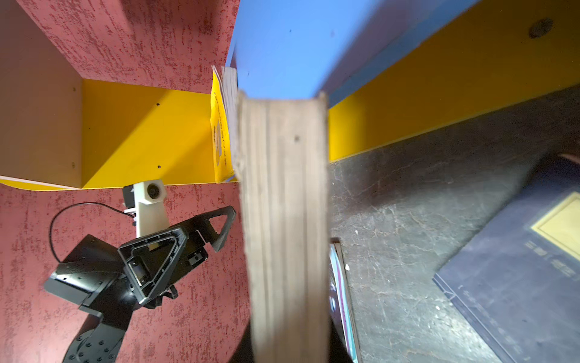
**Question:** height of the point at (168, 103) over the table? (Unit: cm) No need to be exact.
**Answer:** 25 cm.

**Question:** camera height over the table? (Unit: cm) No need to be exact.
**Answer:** 21 cm.

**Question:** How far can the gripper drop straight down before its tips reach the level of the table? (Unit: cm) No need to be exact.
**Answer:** 17 cm.

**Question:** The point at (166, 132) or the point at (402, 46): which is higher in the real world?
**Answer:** The point at (166, 132).

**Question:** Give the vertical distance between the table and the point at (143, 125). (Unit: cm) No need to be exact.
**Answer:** 29 cm.

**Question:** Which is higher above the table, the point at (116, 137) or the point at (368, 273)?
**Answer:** The point at (116, 137).

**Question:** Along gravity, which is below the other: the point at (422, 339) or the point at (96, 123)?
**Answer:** The point at (422, 339).

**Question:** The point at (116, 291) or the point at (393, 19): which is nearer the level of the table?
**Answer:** The point at (393, 19).

